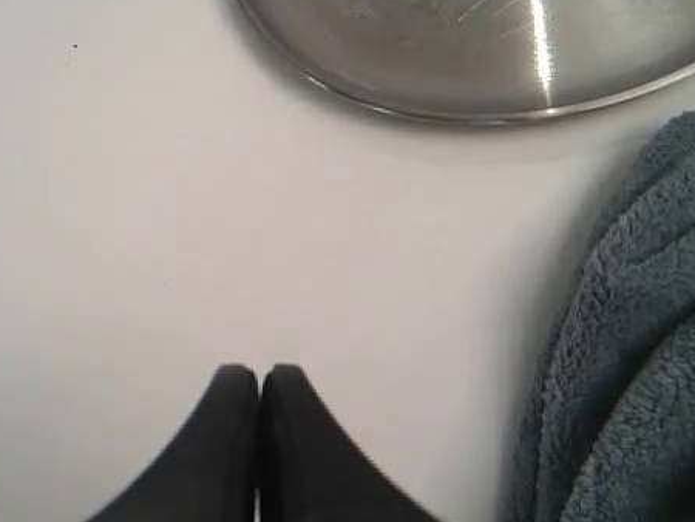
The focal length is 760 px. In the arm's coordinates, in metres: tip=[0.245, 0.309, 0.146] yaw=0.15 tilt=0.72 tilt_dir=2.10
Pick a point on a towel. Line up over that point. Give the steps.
Towel: pixel (644, 402)
Going straight down, the gripper lands at: (385, 478)
Error right in the image ≈ 0.075 m
Error up in the image ≈ 0.019 m
Image right, in the arm's axes = (cos(yaw), sin(yaw)) = (cos(0.15), sin(0.15)) = (0.989, 0.149)
Image up, in the arm's axes = (-sin(yaw), cos(yaw)) = (-0.149, 0.989)
Move = error right * image right + error up * image up = 0.075 * (0.989, 0.149) + 0.019 * (-0.149, 0.989) = (0.071, 0.030) m
Target = tip + move = (0.245, 0.309) + (0.071, 0.030) = (0.316, 0.339) m
Distance to move = sqrt(0.071^2 + 0.030^2) = 0.077 m
Already lined up (within 0.02 m)? 0.077 >= 0.02, so no
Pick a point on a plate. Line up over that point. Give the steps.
Plate: pixel (451, 0)
Going straight down, the gripper lands at: (385, 478)
Error right in the image ≈ 0.034 m
Error up in the image ≈ 0.191 m
Image right, in the arm's axes = (cos(yaw), sin(yaw)) = (cos(0.15), sin(0.15)) = (0.989, 0.149)
Image up, in the arm's axes = (-sin(yaw), cos(yaw)) = (-0.149, 0.989)
Move = error right * image right + error up * image up = 0.034 * (0.989, 0.149) + 0.191 * (-0.149, 0.989) = (0.005, 0.194) m
Target = tip + move = (0.245, 0.309) + (0.005, 0.194) = (0.250, 0.503) m
Distance to move = sqrt(0.005^2 + 0.194^2) = 0.194 m
Already lined up (within 0.02 m)? 0.194 >= 0.02, so no
